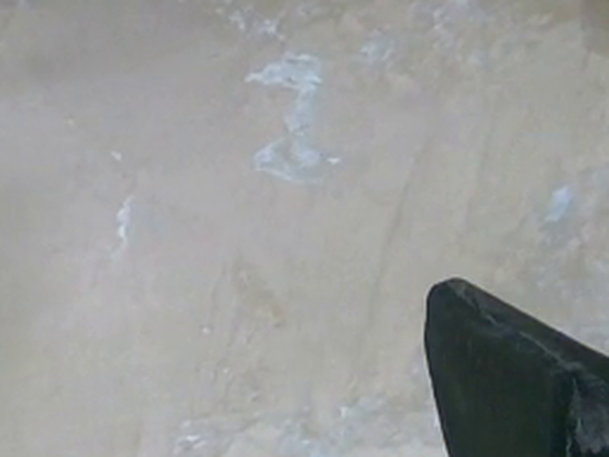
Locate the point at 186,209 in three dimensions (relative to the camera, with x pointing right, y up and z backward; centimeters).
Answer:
(-5.5, 0.9, -42.2)

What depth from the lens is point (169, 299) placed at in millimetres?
423

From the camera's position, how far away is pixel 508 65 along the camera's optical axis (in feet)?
1.340

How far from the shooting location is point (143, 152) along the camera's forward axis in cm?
42.5

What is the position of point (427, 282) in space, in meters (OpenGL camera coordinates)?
(0.051, -0.023, -0.411)

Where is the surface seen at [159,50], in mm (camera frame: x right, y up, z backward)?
(-67, 82, -424)

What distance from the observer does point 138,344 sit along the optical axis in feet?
1.390

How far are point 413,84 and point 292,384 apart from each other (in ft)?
0.463

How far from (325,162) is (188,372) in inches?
4.44

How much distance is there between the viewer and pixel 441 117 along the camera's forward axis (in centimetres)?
41.1

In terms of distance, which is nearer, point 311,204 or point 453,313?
point 453,313

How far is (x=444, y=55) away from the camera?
1.349 feet

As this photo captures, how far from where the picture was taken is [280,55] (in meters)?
0.419

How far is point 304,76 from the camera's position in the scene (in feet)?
1.369

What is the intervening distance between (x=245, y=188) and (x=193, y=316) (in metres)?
0.062

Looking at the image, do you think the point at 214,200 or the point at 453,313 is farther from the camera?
the point at 214,200

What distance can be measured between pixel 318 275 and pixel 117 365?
0.102 m

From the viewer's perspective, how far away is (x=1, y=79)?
432mm

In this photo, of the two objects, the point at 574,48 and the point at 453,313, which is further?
the point at 574,48

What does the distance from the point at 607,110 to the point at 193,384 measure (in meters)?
0.211

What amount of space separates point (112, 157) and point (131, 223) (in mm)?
32
